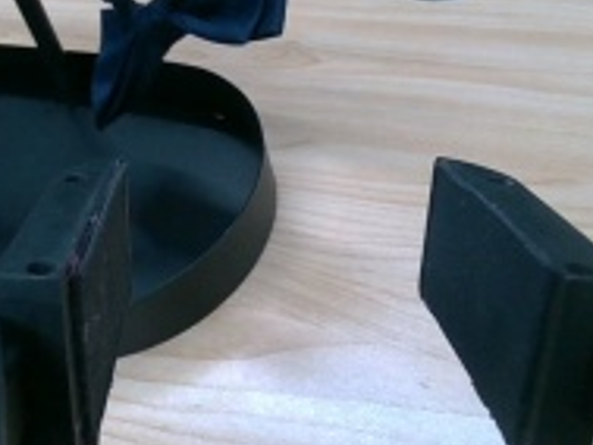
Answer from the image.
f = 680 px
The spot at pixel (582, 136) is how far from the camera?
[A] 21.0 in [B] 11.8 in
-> [B] 11.8 in
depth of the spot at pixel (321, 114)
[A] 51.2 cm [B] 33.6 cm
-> [B] 33.6 cm
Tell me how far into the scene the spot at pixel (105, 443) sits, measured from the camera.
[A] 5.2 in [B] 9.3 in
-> [B] 9.3 in
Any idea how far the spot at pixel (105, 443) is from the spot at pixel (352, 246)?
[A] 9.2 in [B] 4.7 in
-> [B] 4.7 in
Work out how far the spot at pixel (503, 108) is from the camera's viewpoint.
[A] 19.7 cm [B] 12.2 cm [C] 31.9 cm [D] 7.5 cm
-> [C] 31.9 cm
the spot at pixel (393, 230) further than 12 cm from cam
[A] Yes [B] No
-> [A] Yes
